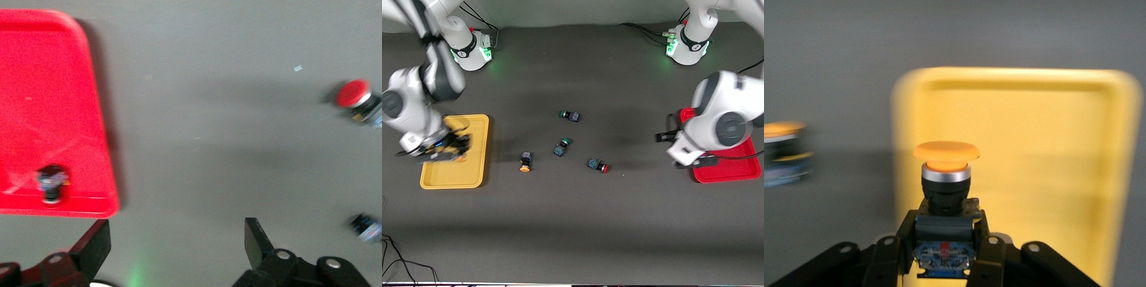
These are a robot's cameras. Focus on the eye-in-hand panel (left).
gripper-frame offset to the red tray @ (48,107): Left: 8.5 in; up: 4.1 in; forward: 8.0 in
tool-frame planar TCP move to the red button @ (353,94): Right: 8.6 in; up: 4.6 in
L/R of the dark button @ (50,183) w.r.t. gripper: Left
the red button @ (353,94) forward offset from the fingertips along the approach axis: 5.7 in
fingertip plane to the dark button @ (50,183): 8.6 in
